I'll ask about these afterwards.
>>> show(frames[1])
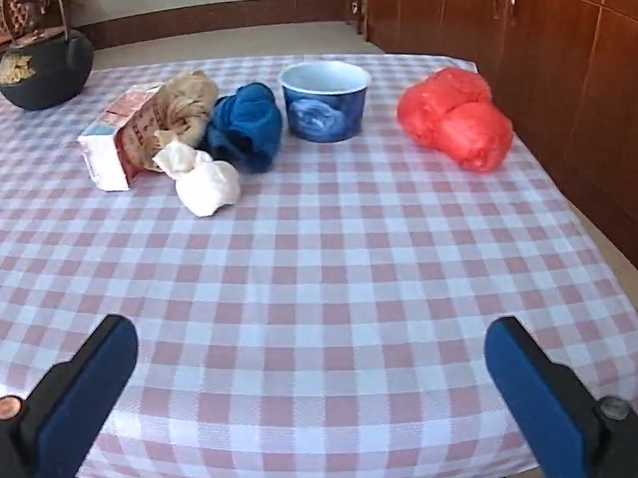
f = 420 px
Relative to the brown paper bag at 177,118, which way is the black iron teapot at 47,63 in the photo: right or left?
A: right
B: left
B
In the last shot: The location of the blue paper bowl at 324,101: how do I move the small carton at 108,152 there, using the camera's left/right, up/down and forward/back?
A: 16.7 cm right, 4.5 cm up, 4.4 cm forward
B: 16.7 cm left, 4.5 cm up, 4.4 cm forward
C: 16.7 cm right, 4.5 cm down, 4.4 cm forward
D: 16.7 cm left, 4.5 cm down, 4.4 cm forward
A
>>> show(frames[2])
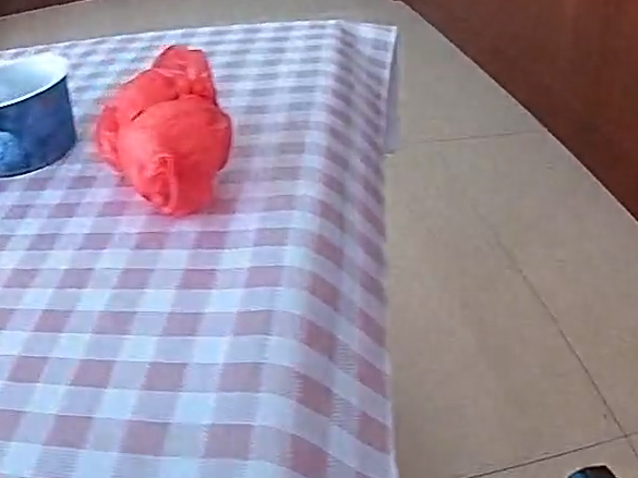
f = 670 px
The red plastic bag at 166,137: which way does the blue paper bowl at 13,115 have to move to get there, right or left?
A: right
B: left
A
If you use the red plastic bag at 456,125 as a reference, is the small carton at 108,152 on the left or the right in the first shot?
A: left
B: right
A
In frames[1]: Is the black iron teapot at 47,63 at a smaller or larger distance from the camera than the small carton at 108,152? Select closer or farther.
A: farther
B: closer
A
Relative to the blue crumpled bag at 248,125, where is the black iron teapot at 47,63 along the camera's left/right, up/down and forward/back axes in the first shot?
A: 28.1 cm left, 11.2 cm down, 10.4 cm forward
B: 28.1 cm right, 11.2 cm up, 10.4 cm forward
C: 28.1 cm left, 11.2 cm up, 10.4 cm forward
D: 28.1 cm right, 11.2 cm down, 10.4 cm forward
C
